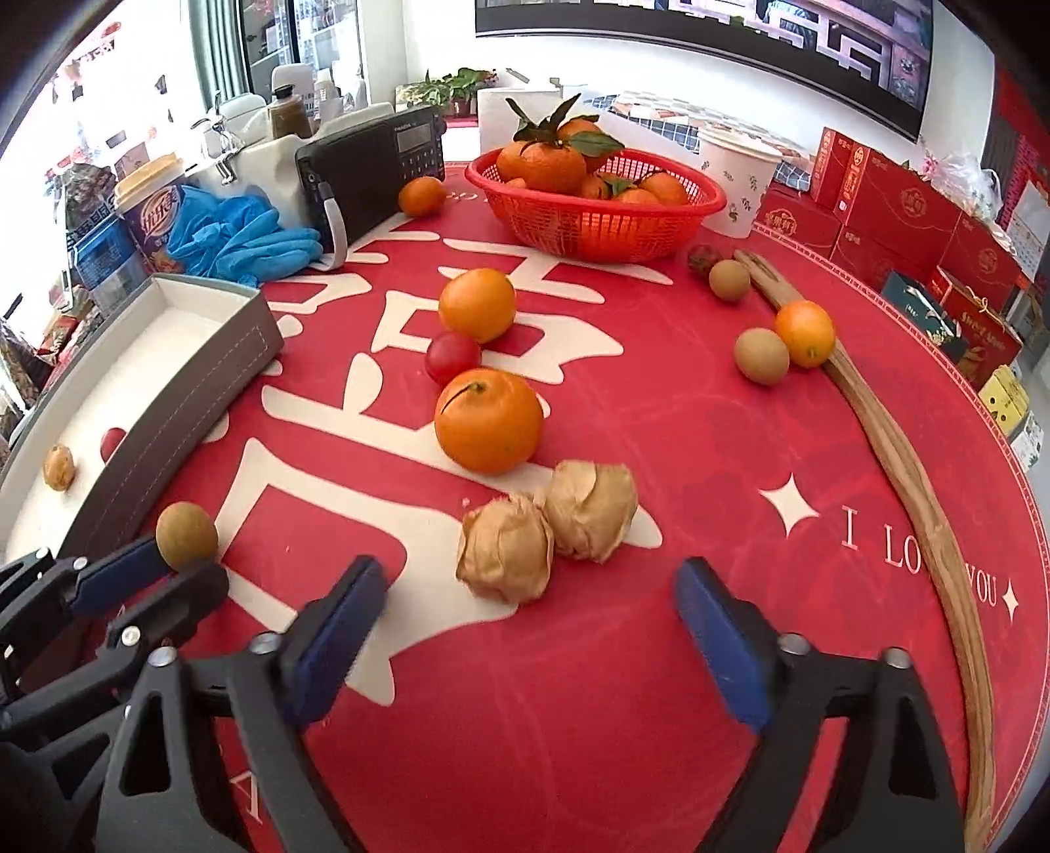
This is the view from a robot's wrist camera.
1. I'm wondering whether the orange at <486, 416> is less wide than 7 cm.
Yes.
